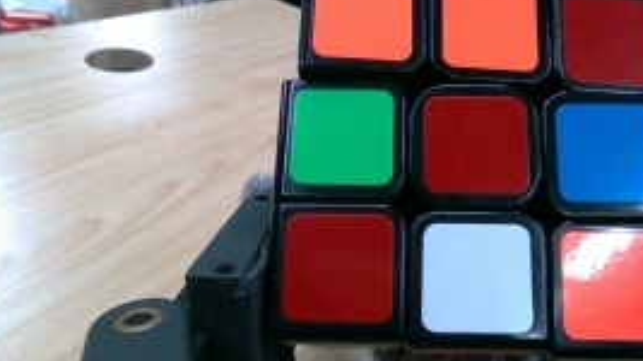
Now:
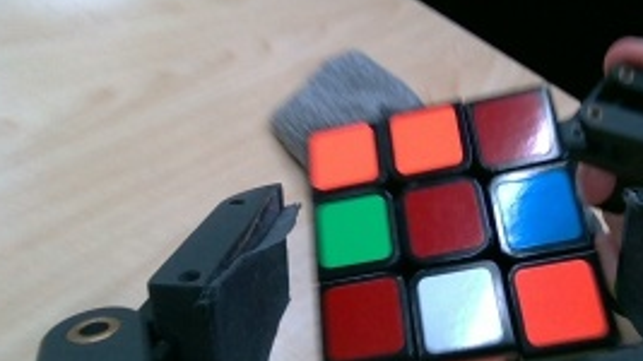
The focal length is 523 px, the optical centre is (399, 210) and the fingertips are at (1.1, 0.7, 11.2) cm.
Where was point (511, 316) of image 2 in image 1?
[548, 298]
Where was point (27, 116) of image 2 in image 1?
[109, 213]
